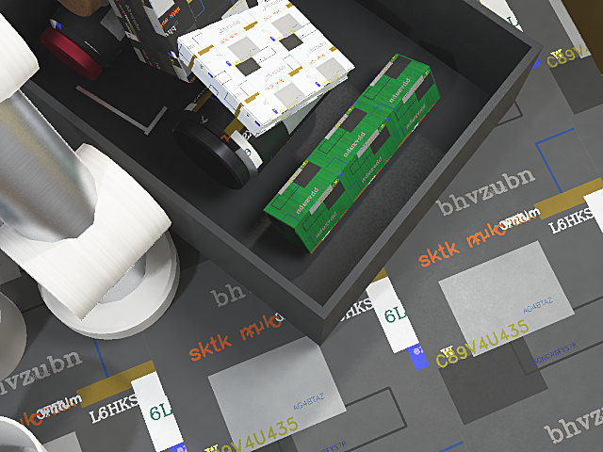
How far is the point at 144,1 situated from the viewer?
0.745m

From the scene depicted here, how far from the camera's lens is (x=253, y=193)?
2.948ft

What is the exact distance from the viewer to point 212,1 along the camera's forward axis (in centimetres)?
78.7

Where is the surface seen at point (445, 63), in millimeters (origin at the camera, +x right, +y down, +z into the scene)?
(139, -158, 939)

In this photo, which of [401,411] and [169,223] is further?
[401,411]

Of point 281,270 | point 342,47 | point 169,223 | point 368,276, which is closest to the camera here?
point 169,223

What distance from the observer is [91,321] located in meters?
0.830

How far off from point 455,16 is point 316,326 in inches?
11.91

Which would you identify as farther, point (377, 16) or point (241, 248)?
point (377, 16)

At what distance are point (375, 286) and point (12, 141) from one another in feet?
1.211

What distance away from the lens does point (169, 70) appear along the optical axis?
81.4cm

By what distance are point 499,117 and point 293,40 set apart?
21.4 cm

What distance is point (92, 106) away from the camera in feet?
3.027

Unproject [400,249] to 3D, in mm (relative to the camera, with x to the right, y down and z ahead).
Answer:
(91, 21, 887)

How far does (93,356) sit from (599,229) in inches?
18.69

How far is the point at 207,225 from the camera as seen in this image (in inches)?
30.19

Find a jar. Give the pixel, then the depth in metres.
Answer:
(86, 40), 0.874 metres

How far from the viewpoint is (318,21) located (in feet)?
3.122
